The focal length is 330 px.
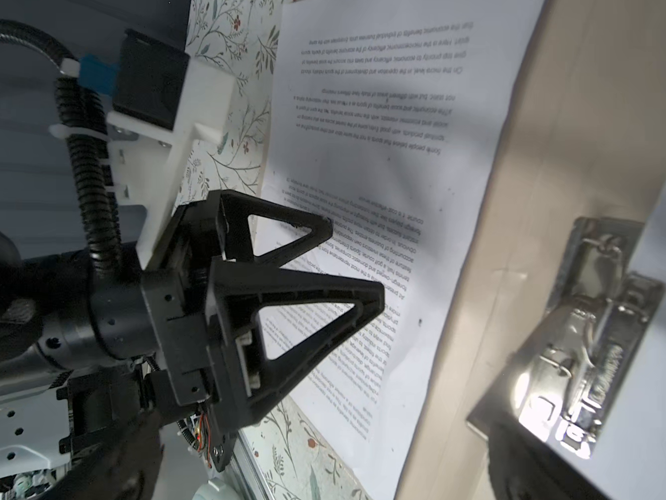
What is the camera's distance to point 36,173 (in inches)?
19.07

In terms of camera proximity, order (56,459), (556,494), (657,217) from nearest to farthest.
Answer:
1. (556,494)
2. (657,217)
3. (56,459)

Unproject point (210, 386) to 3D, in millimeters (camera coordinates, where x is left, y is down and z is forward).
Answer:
(57, 59, 157)

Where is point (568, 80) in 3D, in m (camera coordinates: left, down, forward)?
(-0.096, -0.065, 0.137)

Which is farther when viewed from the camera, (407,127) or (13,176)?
(13,176)

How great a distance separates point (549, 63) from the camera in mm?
142

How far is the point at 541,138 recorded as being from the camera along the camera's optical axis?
0.14m

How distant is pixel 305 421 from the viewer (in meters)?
0.28

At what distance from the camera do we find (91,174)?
0.435 ft

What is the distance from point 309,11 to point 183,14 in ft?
1.14

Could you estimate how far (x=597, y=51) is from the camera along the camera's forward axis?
0.13 metres

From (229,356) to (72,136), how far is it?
106mm

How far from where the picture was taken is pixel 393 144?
203 mm

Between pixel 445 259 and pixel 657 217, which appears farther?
pixel 445 259

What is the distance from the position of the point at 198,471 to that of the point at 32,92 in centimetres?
53.6

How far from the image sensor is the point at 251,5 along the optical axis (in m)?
0.33

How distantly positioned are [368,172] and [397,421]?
0.15 m

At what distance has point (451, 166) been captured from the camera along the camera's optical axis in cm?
17.6

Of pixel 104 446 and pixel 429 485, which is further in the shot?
pixel 429 485

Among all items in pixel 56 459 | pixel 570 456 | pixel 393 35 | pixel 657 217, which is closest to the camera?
pixel 657 217

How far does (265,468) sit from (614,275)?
336 millimetres

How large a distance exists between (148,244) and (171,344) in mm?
43

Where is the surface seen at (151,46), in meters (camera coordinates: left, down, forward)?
(0.074, -0.078, 0.133)
